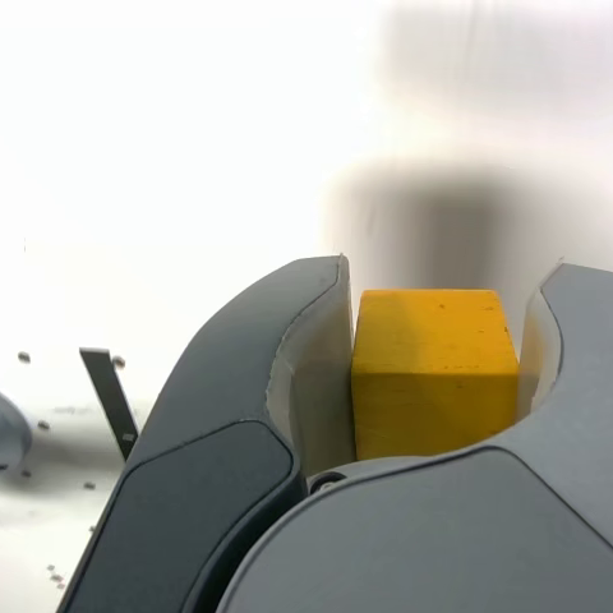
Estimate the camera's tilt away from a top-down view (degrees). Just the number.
36
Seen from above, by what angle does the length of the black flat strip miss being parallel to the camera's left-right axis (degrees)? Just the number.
87
